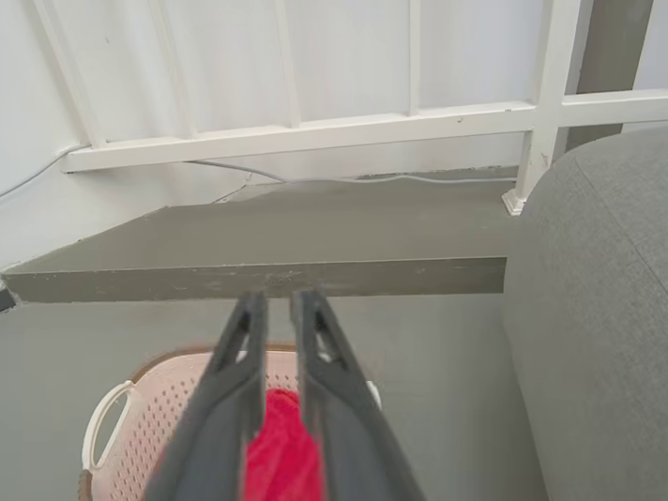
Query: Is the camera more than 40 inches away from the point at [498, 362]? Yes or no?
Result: No.
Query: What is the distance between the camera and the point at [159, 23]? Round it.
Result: 72 centimeters.
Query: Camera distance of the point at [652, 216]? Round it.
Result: 36 centimeters.
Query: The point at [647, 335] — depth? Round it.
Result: 31 centimeters.
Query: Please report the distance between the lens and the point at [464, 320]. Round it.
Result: 74 centimeters.
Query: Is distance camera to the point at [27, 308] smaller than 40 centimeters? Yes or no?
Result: No.
